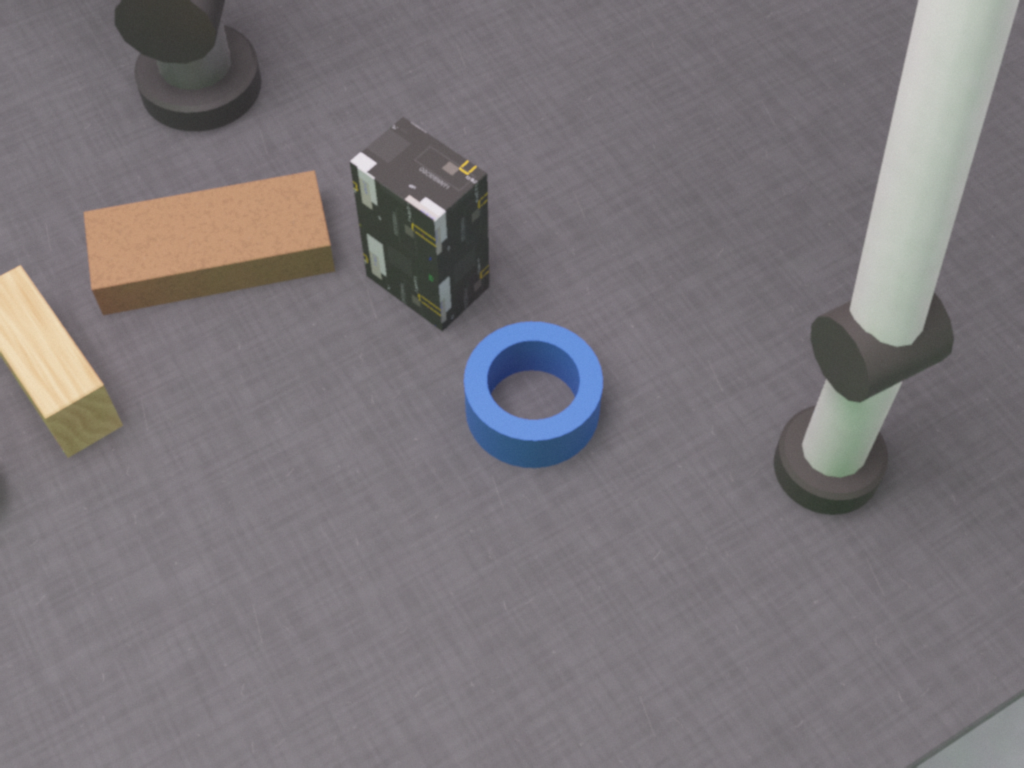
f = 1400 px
Seen from the camera, the box at 207,243 lies at a depth of 122.0 centimetres.
The additional distance from the camera to pixel 235,6, beyond the block at 52,367, is 30.3 centimetres.
Relative to the camera, pixel 466,277 sits at a depth of 119.5 centimetres.
Pixel 982,315 sits 123.4 centimetres from the camera.
